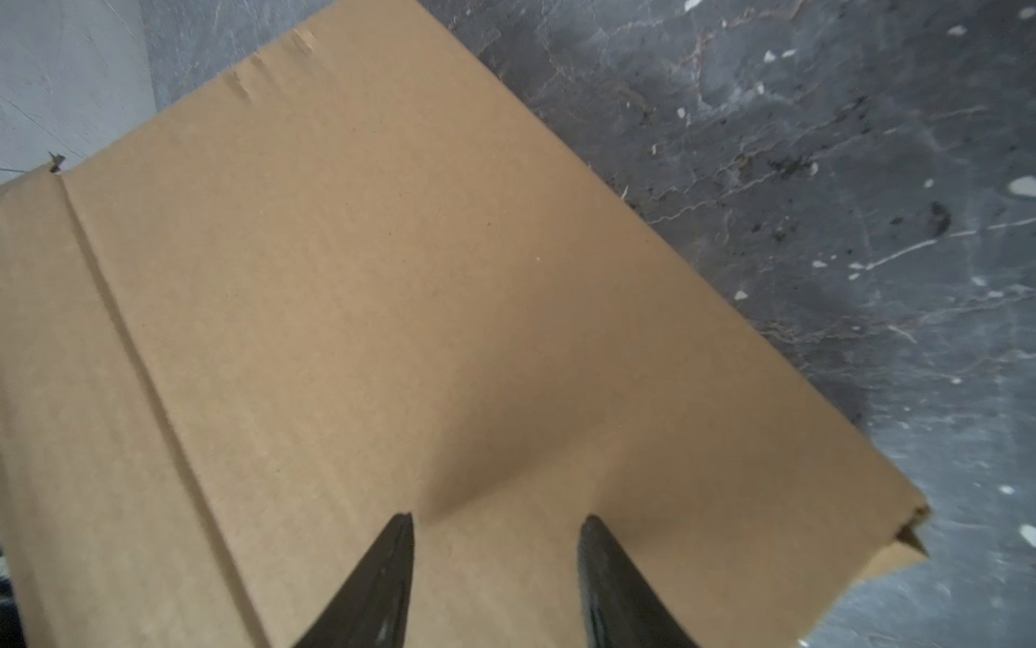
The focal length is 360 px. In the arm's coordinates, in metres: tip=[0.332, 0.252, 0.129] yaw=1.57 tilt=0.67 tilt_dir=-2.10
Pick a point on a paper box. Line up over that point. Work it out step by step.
Paper box: pixel (336, 279)
Where the gripper would land: (506, 516)
Offset right in the image: about -0.064 m
Offset up in the image: about 0.060 m
Image right, in the arm's axes = (cos(yaw), sin(yaw)) = (cos(1.57), sin(1.57)) = (0.001, 1.000)
Image up, in the arm's axes = (-sin(yaw), cos(yaw)) = (-1.000, 0.001)
Move = offset right * image right + offset up * image up = -0.064 * (0.001, 1.000) + 0.060 * (-1.000, 0.001) = (-0.060, -0.064) m
New position = tip + move = (0.332, 0.252) + (-0.060, -0.064) = (0.272, 0.188) m
Distance to move = sqrt((-0.060)^2 + (-0.064)^2) = 0.088 m
Lined up already (within 0.02 m)? 0.088 >= 0.02, so no
